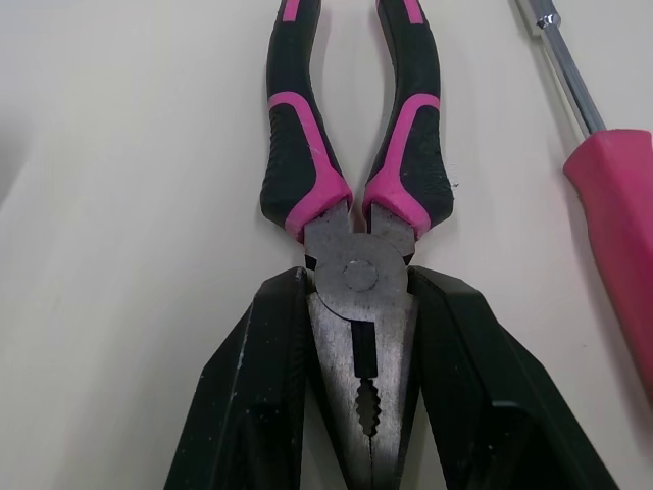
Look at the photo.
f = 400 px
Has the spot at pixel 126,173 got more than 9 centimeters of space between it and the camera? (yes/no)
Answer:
yes
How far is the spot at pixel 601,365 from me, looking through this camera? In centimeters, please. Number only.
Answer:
9.7
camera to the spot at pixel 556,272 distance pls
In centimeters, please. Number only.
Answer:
10.9
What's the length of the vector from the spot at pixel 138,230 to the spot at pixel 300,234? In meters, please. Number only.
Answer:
0.047
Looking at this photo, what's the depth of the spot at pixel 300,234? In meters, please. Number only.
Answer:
0.099
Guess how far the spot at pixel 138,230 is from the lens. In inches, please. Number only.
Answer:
4.3
